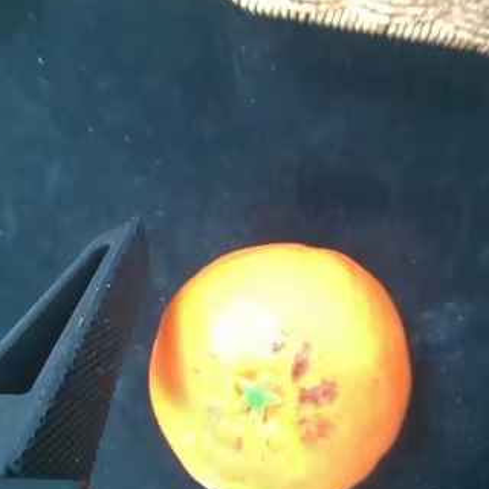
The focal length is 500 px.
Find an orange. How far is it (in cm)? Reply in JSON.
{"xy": [281, 373], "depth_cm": 11.0}
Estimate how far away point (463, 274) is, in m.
0.174
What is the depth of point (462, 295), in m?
0.175
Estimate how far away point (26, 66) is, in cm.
18.2
